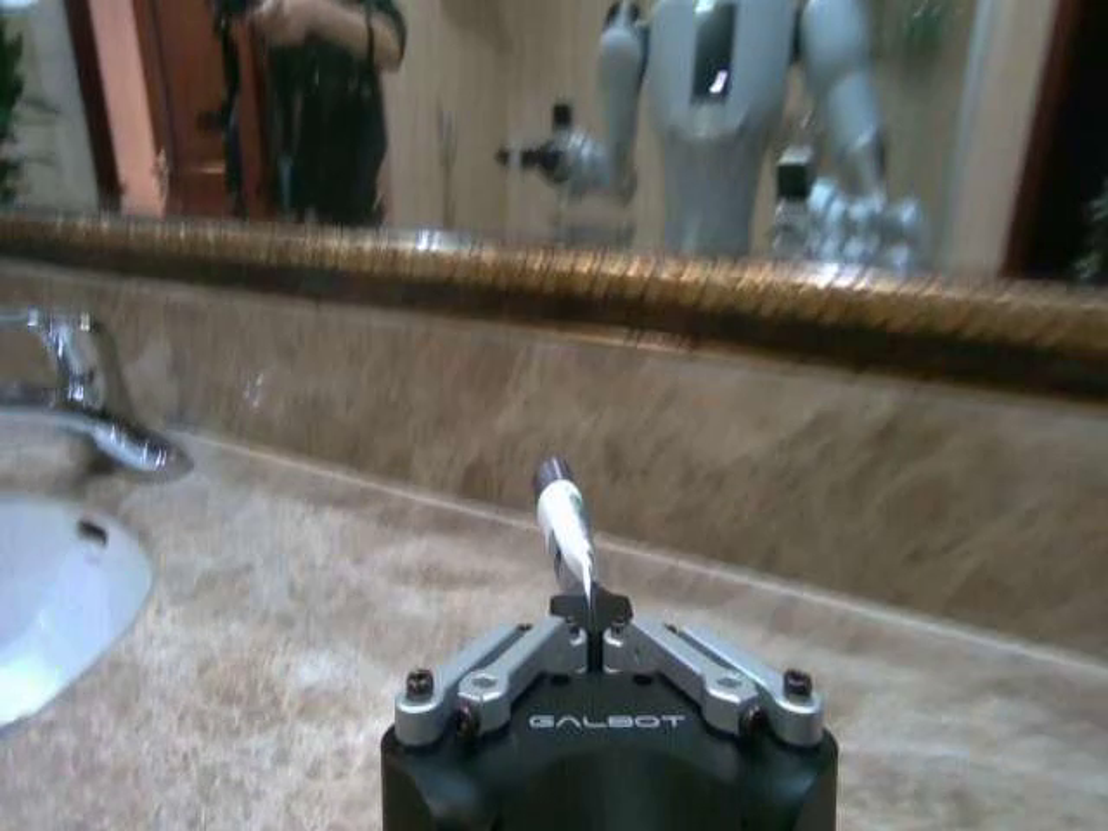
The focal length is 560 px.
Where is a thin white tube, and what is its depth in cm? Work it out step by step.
Location: (563, 528)
Edge pixels: (542, 534), (588, 522)
Apparent span = √((588 − 542)² + (534 − 522)²) = 48 px
True span ≈ 2.2 cm
Depth = focal length × true span ÷ apparent span = 560 × 2.2 ÷ 48 = 25.7 cm
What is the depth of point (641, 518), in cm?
45.4
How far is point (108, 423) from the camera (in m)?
0.535
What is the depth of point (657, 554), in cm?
45.3
